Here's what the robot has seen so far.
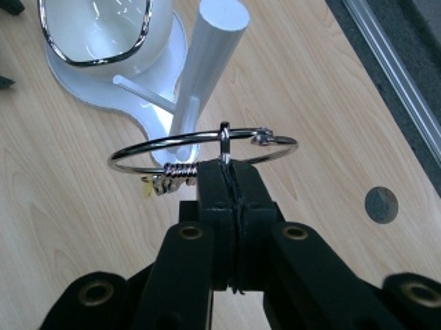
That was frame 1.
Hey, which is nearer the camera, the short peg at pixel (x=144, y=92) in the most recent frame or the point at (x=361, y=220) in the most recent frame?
The short peg at pixel (x=144, y=92) in the most recent frame

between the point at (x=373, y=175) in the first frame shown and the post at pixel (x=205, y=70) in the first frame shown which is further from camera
The point at (x=373, y=175) in the first frame shown

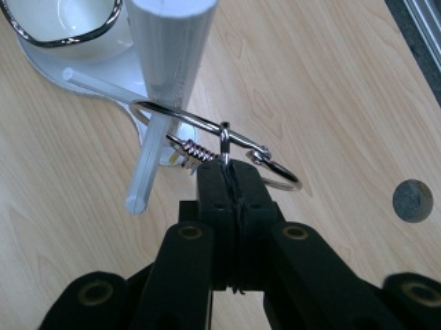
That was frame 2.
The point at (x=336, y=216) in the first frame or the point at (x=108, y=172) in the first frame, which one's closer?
The point at (x=108, y=172) in the first frame

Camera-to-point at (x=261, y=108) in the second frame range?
32.7 cm

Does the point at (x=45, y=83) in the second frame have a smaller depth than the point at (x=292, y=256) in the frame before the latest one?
No

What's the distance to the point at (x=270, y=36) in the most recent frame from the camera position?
33.2 cm

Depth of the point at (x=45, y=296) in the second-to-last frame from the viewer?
30.3 cm

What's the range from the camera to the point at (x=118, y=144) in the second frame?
30.0 cm

